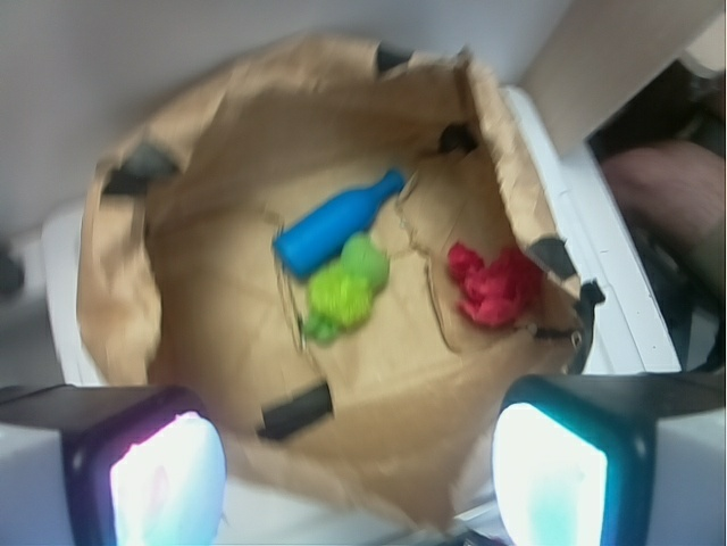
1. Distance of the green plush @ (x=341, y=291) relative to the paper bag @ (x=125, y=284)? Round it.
13 cm
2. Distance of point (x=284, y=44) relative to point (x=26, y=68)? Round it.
14 cm
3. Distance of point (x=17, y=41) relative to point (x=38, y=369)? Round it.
24 cm
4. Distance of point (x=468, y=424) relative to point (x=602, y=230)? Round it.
21 cm
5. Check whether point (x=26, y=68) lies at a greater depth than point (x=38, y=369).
no
